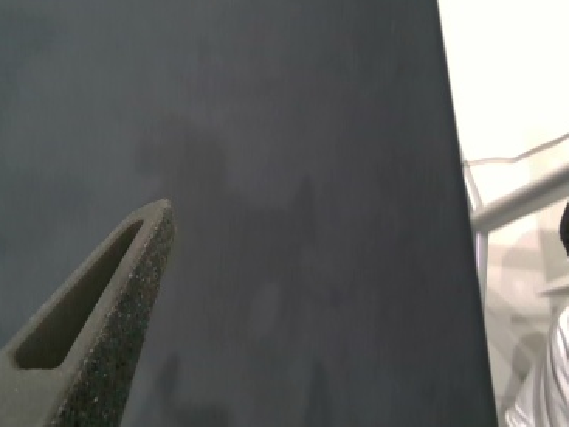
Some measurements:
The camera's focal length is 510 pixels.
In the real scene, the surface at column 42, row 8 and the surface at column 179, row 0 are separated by 4.0in, point to point.
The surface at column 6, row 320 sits 13.0in from the camera.
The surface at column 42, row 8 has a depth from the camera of 15.8in.
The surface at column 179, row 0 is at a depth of 16.9in.
